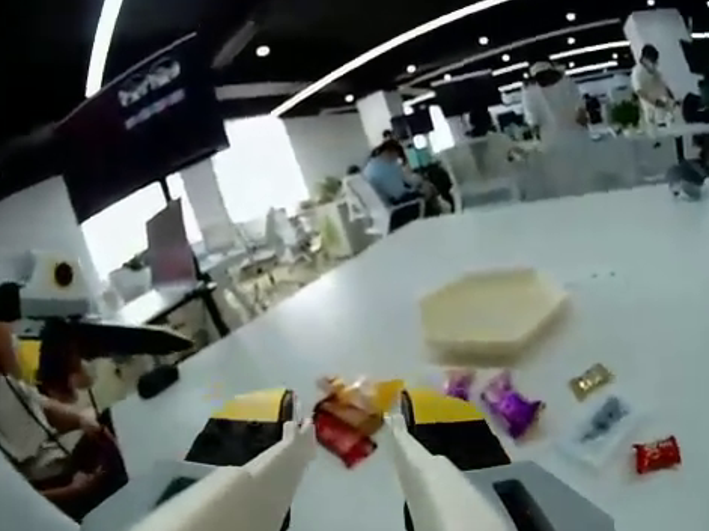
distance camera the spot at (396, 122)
3.90 m
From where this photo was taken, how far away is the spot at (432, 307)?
0.47 m
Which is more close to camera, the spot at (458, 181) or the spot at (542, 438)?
the spot at (542, 438)
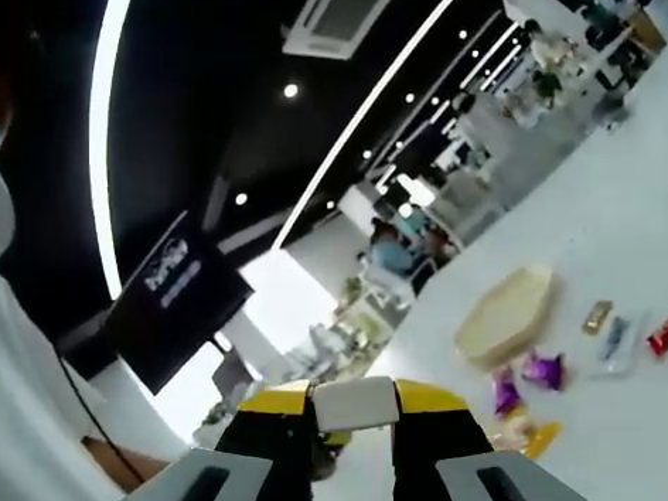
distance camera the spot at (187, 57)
1.66 m
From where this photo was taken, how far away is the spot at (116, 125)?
1.71 m
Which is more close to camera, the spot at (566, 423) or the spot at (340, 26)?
the spot at (566, 423)
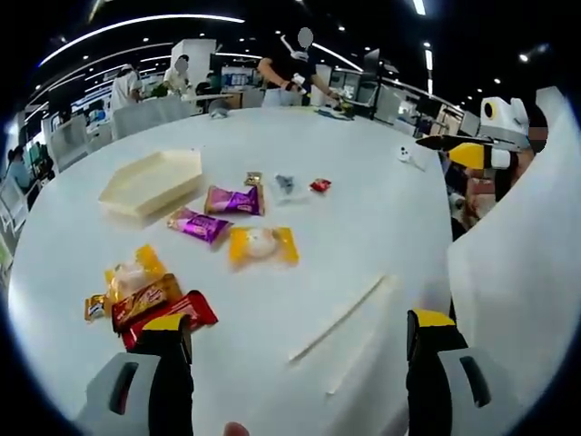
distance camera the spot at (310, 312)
0.16 m
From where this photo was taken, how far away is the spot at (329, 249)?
0.22 m
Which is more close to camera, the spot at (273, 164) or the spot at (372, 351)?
the spot at (372, 351)
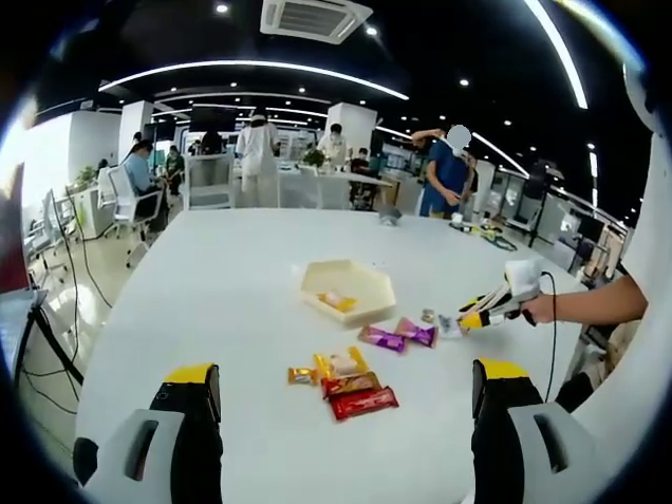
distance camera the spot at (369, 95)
4.42 m
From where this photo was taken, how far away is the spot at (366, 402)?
0.25 m
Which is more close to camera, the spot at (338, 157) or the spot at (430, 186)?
the spot at (430, 186)
